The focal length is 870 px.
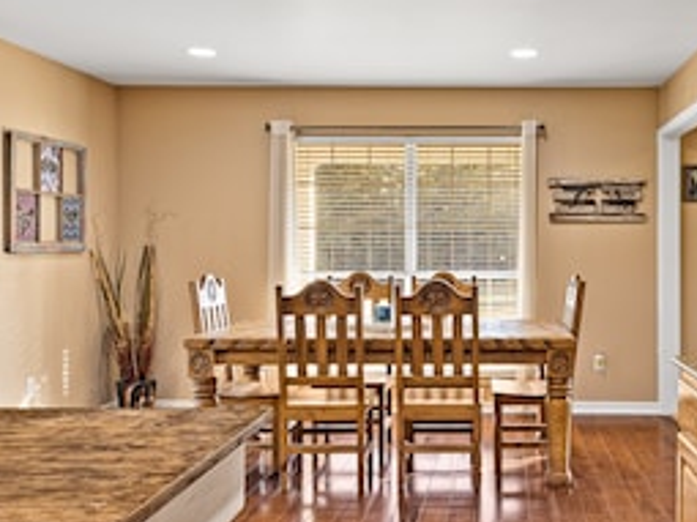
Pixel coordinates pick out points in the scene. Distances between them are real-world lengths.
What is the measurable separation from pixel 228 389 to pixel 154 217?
2257 millimetres

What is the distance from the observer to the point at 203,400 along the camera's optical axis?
4.59 meters

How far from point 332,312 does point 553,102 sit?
2748 millimetres

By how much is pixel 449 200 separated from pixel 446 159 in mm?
299

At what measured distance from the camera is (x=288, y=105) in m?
6.46

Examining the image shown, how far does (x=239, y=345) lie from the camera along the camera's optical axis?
15.0 feet

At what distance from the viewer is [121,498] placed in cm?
123

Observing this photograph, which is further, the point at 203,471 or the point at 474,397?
the point at 474,397

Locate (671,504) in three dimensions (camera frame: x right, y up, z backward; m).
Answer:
(1.53, -1.16, -3.93)

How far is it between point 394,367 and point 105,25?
2.39 m

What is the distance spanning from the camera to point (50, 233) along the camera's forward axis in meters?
5.84

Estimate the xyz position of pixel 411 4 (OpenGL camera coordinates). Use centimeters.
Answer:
(32, 124, -416)

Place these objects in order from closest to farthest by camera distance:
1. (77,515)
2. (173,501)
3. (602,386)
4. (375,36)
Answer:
(77,515) < (173,501) < (375,36) < (602,386)

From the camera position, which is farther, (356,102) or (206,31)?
(356,102)

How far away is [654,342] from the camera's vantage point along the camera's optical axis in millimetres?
5950

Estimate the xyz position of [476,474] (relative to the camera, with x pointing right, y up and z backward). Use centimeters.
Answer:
(64, -104, -421)

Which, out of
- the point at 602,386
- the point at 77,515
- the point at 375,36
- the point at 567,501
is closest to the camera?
the point at 77,515

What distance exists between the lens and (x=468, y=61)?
17.6ft

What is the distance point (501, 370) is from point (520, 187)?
4.33ft

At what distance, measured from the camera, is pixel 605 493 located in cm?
418

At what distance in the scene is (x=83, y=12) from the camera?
4.64 meters

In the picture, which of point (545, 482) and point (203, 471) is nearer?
point (203, 471)

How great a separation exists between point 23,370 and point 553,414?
3.19 meters
